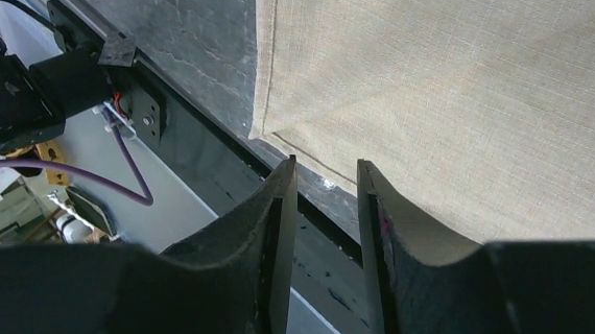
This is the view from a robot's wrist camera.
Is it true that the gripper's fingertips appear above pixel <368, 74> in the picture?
No.
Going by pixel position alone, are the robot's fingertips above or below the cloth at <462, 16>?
Below.
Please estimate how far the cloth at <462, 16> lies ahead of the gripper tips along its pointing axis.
Around 0.075 metres.
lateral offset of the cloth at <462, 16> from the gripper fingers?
0.063 metres to the right.
